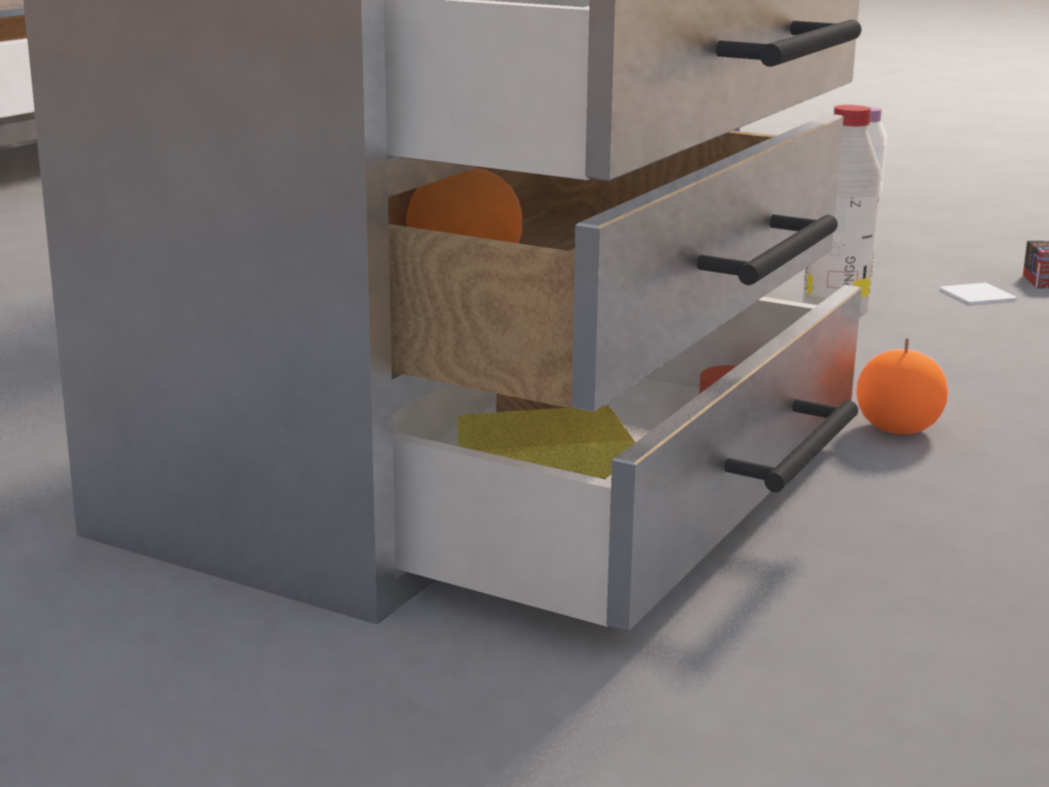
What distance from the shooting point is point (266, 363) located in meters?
0.747

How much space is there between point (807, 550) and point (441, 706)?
25.8 centimetres

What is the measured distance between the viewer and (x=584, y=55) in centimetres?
64.4

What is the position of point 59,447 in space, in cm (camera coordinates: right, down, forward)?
(-30.2, 3.5, 98.0)

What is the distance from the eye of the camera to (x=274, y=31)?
0.685 metres

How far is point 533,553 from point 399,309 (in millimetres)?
135

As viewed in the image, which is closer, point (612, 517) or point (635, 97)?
point (635, 97)

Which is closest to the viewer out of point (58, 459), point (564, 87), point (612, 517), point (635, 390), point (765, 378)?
point (564, 87)

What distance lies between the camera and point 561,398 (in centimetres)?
70.1

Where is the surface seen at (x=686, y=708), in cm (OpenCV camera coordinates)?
(7.4, 14.4, 69.2)

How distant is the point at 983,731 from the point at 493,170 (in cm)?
48.8

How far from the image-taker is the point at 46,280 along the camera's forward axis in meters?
1.348

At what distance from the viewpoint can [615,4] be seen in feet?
2.063

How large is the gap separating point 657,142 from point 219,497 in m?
0.295

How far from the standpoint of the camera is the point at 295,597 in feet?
2.577

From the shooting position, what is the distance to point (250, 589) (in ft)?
2.613

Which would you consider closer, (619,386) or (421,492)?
(619,386)
